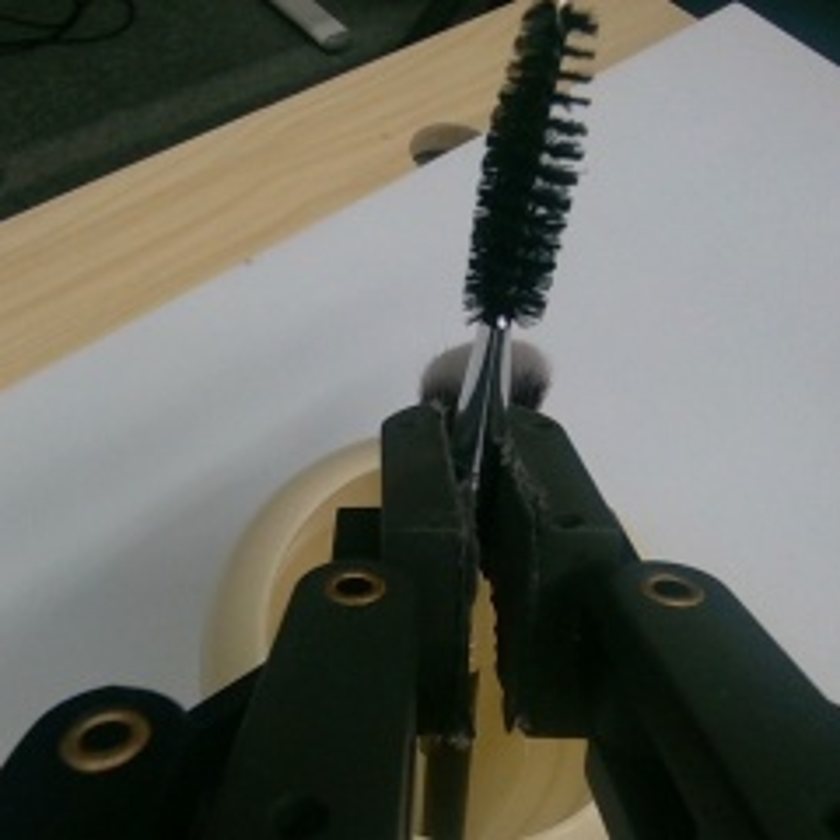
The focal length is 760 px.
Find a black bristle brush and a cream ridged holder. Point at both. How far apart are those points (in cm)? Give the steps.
Black bristle brush: pixel (530, 166), depth ≈ 9.2 cm
Cream ridged holder: pixel (260, 579), depth ≈ 15.3 cm
Offset in the image plane ≈ 7.7 cm
Depth offset = 15.3 - 9.2 = 6.1 cm
Straight-line distance = sqrt(offset in the image plane^2 + depth offset^2) = sqrt(7.7^2 + 6.1^2) = 9.8 cm
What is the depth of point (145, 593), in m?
0.24
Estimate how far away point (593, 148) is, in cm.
39.6
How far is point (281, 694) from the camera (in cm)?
6.0
